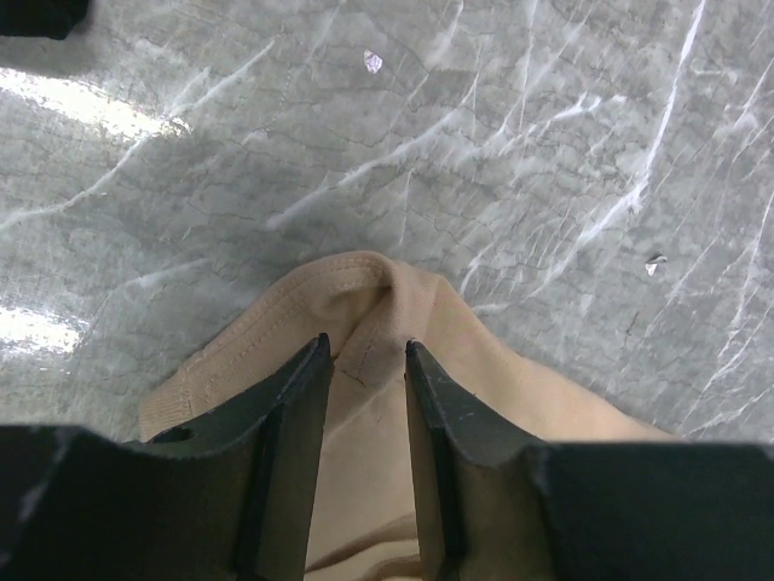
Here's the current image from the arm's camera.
The tan cloth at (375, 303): how far in front of the fingers, along the direction the hand points, in inches? Round it.
1 inch

